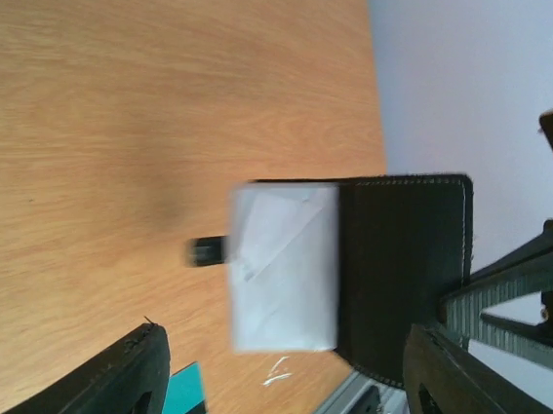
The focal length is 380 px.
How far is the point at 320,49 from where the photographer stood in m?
0.524

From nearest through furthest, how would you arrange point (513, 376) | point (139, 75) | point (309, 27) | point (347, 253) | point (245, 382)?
1. point (347, 253)
2. point (139, 75)
3. point (245, 382)
4. point (309, 27)
5. point (513, 376)

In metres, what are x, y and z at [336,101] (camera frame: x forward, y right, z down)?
(0.549, 0.087, -0.152)

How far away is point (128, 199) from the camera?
11.23 inches

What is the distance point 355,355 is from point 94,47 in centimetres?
26.8

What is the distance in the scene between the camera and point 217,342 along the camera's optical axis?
34.3 cm

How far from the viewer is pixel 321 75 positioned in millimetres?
522

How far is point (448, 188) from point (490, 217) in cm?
54.8

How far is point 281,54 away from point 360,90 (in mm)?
210

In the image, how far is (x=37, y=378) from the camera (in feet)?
0.754

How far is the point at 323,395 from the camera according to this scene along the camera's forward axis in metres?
0.472

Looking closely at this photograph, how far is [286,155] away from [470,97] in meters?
0.380

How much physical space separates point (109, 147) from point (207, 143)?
0.310 feet

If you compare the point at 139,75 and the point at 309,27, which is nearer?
the point at 139,75

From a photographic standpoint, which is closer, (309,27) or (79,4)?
(79,4)

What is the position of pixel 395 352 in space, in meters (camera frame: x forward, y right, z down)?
(0.184, 0.058, 0.071)

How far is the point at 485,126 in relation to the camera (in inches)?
24.38

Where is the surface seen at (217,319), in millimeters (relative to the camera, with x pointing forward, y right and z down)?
(345, -54, 101)

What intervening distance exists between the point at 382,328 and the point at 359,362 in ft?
0.086

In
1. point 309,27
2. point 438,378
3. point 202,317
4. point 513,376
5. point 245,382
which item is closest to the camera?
point 438,378

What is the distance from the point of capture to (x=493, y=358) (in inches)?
26.35

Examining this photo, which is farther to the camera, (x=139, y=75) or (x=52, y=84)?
(x=139, y=75)

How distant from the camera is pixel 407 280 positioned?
6.93 inches
